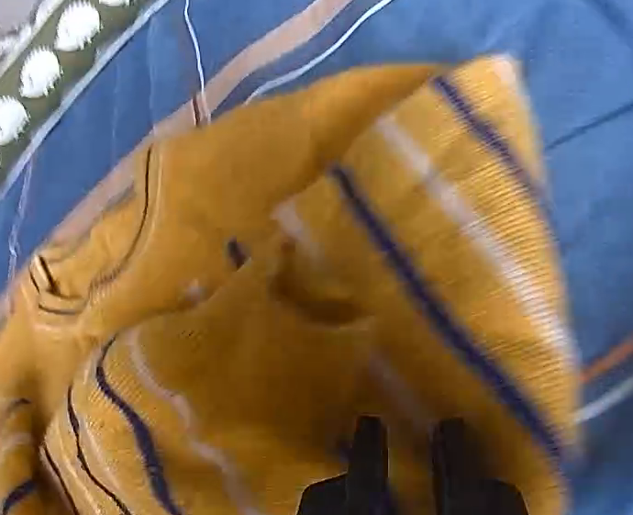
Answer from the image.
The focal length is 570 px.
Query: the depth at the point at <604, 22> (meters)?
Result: It's 0.152 m away.
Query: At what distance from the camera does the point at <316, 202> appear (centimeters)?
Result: It's roughly 17.1 cm from the lens.
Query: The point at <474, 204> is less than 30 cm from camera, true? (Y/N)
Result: Y.
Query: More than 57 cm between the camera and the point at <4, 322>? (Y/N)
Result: N.
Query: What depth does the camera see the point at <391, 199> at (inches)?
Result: Roughly 5.9 in from the viewpoint.
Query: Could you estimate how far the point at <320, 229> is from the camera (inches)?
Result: It's 6.5 in away.
